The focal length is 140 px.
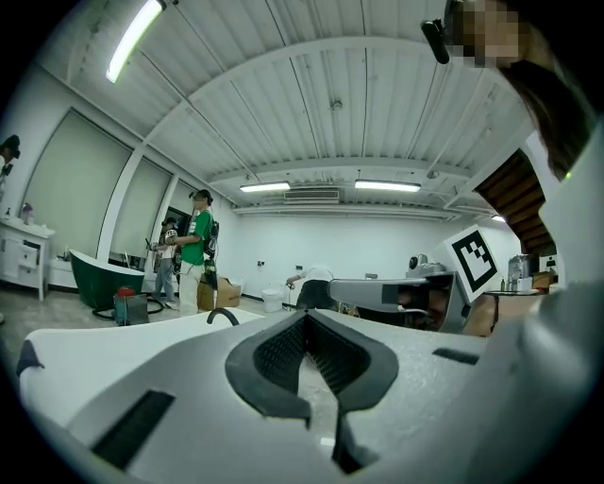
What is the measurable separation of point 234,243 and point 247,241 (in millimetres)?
554

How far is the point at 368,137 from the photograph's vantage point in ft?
5.652

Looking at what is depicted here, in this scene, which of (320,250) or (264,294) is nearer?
(264,294)

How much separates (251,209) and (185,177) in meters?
1.926

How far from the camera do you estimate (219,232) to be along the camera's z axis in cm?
378.3

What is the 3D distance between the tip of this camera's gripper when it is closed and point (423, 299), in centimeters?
11.2

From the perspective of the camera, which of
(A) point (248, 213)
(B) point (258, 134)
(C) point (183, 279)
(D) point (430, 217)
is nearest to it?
(C) point (183, 279)

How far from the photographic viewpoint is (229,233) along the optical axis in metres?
4.189

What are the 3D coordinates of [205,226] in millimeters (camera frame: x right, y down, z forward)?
(-1118, -165, 1447)

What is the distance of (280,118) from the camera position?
63.02 inches

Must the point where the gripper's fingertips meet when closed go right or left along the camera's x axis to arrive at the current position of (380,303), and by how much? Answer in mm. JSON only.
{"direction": "right", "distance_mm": 69}

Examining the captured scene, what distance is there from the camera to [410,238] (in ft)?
10.392

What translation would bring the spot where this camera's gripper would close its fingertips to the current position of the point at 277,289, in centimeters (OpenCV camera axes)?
(-63.2, 115.6, 329.6)

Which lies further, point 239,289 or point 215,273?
point 239,289

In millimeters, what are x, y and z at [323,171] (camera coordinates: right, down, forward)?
(398, -1378, 2667)

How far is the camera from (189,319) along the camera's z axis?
31.69 inches

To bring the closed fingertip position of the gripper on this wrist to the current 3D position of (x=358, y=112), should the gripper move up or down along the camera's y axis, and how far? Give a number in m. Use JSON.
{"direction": "up", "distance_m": 1.664}

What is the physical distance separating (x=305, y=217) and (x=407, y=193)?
266.6 cm

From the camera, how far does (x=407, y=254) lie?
311.9 centimetres

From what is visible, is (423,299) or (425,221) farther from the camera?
(425,221)

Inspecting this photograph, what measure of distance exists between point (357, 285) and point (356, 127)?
7.445ft

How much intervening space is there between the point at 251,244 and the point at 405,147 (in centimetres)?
431.2

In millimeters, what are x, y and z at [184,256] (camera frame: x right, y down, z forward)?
(-1359, 181, 1362)

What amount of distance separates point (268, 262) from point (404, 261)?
3608 mm

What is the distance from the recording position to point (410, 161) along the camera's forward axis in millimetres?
1875

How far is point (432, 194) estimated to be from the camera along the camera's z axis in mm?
2560

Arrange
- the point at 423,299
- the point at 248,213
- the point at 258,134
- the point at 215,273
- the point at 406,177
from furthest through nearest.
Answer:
1. the point at 248,213
2. the point at 406,177
3. the point at 258,134
4. the point at 215,273
5. the point at 423,299
